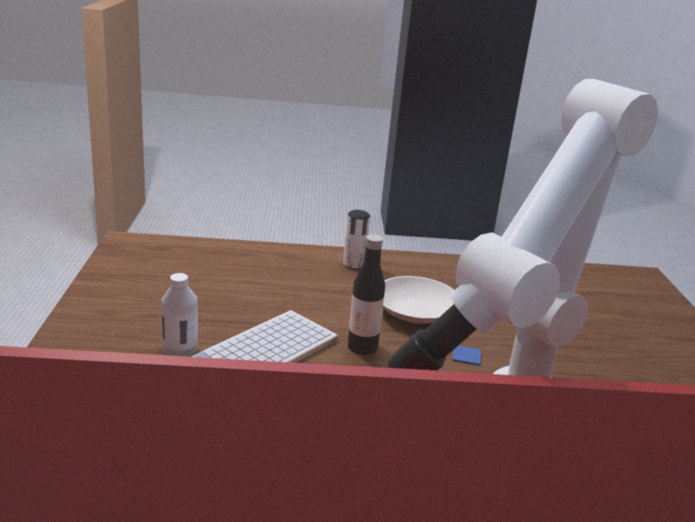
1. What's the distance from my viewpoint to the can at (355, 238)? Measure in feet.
5
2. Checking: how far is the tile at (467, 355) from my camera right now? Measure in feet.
5
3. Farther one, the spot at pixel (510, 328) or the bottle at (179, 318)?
spot at pixel (510, 328)
